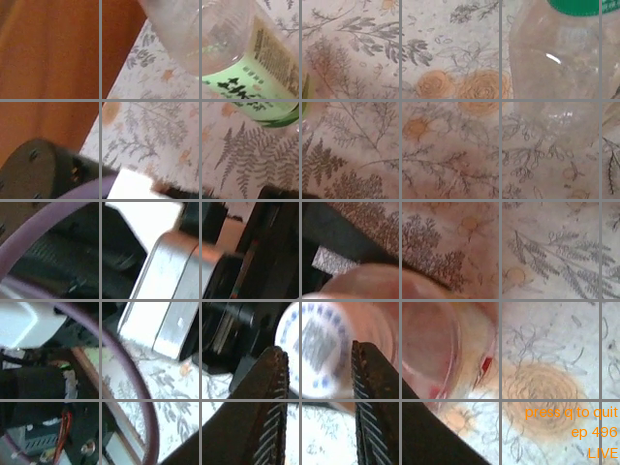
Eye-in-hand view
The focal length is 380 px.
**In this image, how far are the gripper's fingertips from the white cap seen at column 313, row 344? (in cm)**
1.3 cm.

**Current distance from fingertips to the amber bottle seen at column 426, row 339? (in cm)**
5.5 cm.

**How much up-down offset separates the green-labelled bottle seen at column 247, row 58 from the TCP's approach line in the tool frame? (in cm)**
6.4 cm up.

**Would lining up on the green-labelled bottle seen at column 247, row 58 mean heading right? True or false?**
False.

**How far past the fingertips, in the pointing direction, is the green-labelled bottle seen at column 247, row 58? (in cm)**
21.6 cm.

